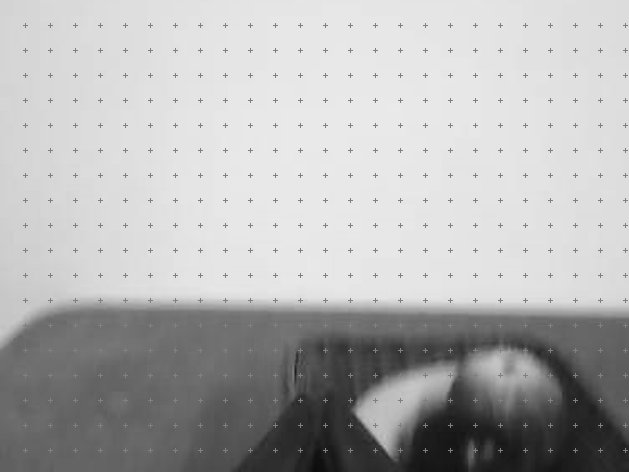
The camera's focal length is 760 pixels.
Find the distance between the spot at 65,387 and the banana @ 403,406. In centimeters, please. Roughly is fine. Roughly 27 cm.
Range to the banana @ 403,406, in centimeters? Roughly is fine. Roughly 42 cm.
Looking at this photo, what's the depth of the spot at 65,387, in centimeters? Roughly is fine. Roughly 57 cm.
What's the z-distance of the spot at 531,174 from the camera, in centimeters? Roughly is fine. Roughly 75 cm.
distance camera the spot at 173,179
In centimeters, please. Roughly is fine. Roughly 74 cm.
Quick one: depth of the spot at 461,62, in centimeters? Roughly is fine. Roughly 71 cm.
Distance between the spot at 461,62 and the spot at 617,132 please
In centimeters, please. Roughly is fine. Roughly 17 cm.
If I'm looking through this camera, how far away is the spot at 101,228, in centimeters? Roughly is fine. Roughly 75 cm.
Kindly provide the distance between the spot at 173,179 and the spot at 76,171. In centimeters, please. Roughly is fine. Roughly 9 cm.
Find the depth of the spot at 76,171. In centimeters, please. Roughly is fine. Roughly 74 cm.
